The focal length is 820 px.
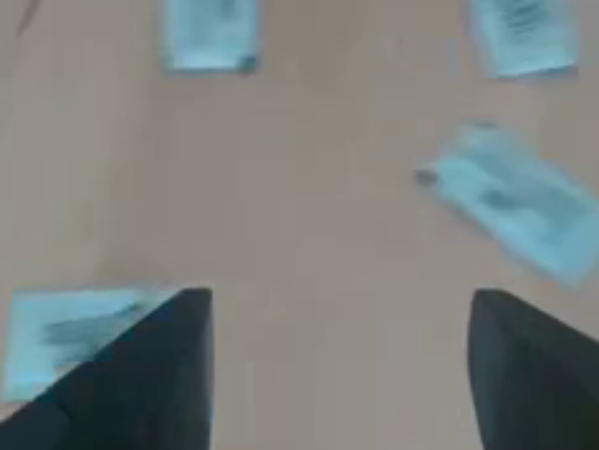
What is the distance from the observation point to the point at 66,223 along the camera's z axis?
272mm

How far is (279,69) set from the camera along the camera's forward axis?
0.303m

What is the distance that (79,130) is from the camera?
0.942 ft

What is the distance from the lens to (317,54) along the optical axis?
0.307m

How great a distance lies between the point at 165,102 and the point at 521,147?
0.418 ft

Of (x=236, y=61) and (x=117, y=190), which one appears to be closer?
(x=117, y=190)

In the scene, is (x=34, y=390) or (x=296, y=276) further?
(x=296, y=276)

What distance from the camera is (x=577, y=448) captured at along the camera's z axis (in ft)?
0.257

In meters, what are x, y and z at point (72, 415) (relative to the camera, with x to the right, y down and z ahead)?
(-0.019, 0.016, 0.069)

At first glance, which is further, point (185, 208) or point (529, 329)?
point (185, 208)

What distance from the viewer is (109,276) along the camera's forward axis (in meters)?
0.264

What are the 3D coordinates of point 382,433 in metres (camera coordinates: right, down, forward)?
(0.024, 0.062, 0.249)

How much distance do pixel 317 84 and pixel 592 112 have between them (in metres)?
0.100

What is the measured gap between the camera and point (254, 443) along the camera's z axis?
245 millimetres

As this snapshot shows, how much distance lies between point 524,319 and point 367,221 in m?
0.182

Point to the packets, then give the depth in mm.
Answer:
(521, 198), 284 mm

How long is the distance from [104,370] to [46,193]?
211mm

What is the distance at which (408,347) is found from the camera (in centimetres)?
26.0
